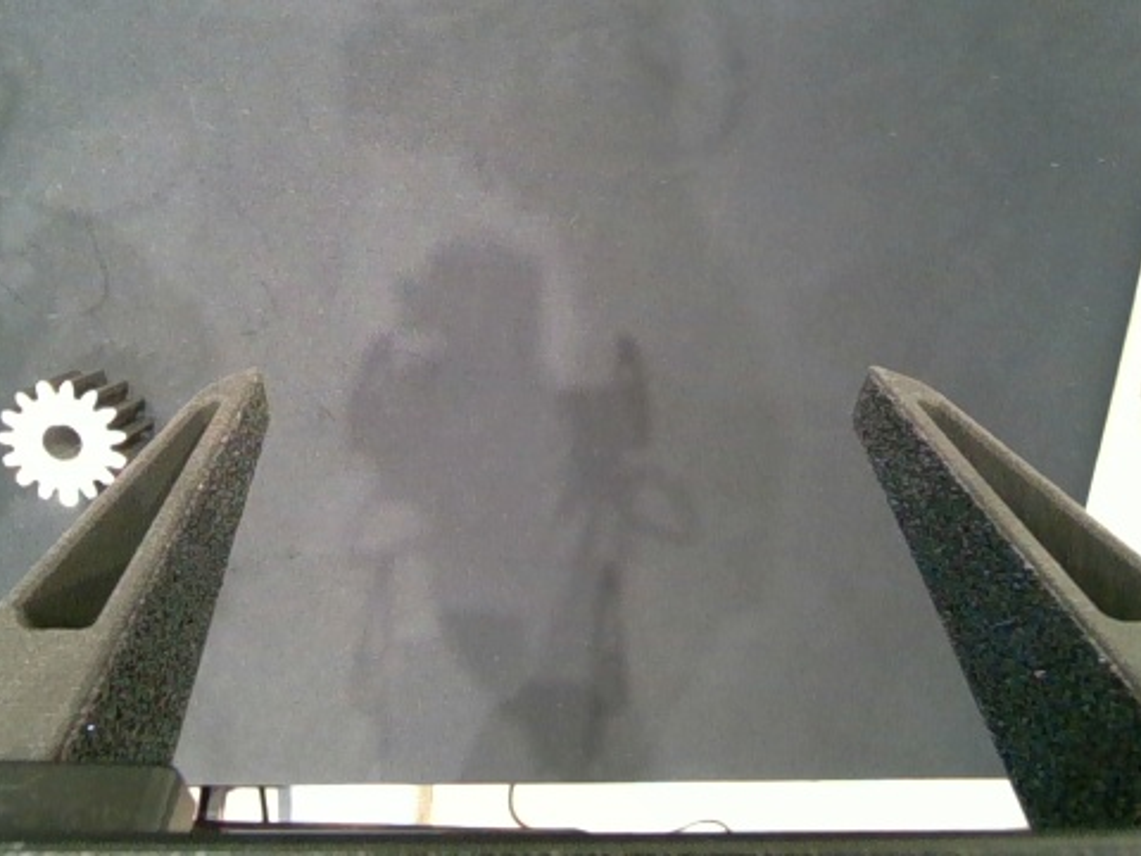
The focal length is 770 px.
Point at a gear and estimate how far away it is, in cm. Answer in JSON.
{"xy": [77, 424], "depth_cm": 30.3}
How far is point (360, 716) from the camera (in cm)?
37.4
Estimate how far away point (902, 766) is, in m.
0.398
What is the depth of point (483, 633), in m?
0.368
